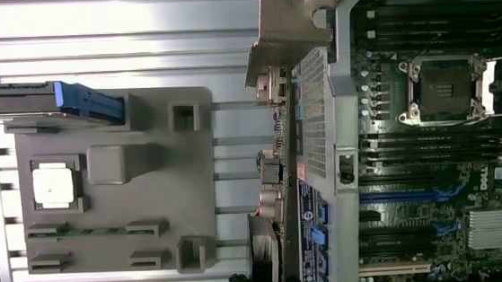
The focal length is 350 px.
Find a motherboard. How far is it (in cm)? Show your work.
Location: (444, 74)
Edge pixels: (444, 5), (444, 280)
Span in pixels = 280 - 5 = 275 px
Physical span: about 30.7 cm
Distance from the camera = focal length * physical span / span in pixels = 350 * 30.7 / 275 = 39.1 cm
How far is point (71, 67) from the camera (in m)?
0.39
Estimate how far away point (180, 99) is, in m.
0.39
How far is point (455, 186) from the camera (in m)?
0.40
